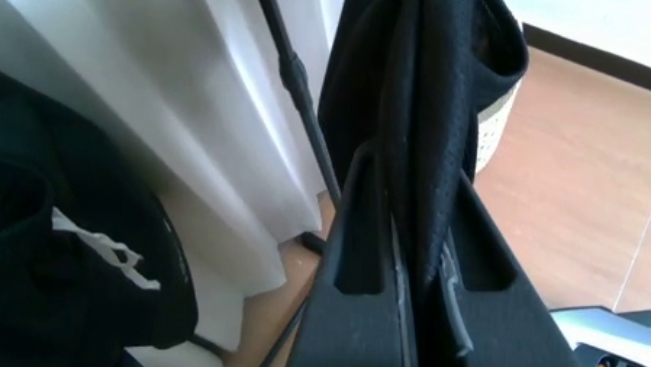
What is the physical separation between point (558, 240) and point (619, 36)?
0.64 m

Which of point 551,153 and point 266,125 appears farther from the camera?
point 551,153

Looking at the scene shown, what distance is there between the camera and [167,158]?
0.74 meters

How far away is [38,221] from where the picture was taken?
356 mm

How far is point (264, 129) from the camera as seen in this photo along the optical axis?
94.1cm

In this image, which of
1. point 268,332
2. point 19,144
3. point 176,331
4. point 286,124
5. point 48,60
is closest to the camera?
point 19,144

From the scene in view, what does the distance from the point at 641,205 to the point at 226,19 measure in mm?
1197

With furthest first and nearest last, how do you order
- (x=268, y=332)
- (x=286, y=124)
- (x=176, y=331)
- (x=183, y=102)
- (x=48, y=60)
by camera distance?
(x=268, y=332), (x=286, y=124), (x=183, y=102), (x=176, y=331), (x=48, y=60)

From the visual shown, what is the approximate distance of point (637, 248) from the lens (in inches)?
47.14

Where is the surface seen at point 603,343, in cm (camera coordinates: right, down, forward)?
(55.2, 31.7, 90.2)

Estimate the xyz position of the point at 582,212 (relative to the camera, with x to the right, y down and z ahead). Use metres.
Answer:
(0.721, 0.082, 1.279)

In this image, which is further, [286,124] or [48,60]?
[286,124]

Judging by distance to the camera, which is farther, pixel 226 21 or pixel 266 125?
pixel 266 125

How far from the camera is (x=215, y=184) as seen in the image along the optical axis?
93.4 centimetres

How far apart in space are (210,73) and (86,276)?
0.44 metres

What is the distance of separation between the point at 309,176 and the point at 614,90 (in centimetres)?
103.1

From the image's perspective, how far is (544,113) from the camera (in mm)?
1455

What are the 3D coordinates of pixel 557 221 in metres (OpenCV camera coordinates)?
(0.650, 0.106, 1.282)

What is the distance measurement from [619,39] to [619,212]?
20.44 inches

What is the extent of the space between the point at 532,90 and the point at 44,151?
4.705 ft

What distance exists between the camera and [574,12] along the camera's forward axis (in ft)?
4.39

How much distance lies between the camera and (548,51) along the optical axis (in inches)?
60.01

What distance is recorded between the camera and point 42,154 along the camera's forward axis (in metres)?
0.45
